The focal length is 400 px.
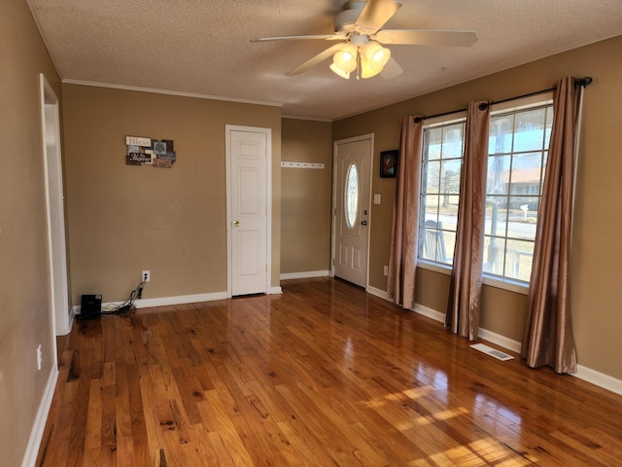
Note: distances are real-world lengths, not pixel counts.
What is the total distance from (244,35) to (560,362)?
3.30 meters

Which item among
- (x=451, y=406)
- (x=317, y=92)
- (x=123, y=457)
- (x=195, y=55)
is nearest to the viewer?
(x=123, y=457)

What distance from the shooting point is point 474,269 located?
366cm

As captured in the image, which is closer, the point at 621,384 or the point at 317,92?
the point at 621,384

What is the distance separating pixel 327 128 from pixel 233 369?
13.6 feet

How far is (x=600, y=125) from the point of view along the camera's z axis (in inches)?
111

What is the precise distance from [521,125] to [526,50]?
0.62 m

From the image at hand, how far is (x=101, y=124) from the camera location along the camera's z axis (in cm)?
423

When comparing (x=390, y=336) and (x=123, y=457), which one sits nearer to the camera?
(x=123, y=457)

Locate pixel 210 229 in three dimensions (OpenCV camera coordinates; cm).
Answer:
(-121, -5, 485)

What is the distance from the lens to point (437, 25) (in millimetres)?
2623

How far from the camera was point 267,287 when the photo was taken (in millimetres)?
5273

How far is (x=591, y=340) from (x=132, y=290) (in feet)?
14.2

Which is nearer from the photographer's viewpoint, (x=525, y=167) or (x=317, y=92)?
(x=525, y=167)

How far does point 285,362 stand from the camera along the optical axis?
10.5ft

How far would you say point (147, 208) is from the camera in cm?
451

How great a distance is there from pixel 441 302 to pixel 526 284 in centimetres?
99

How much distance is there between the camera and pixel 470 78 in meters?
3.78

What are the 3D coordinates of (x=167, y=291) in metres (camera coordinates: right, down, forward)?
(-1.67, 0.67, 4.69)

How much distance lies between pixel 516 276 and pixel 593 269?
66cm

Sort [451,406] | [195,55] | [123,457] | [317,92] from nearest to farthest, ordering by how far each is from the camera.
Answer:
[123,457] → [451,406] → [195,55] → [317,92]

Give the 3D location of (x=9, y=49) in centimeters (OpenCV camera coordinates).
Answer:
(-144, -88, 193)

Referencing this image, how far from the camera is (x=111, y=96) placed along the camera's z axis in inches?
167
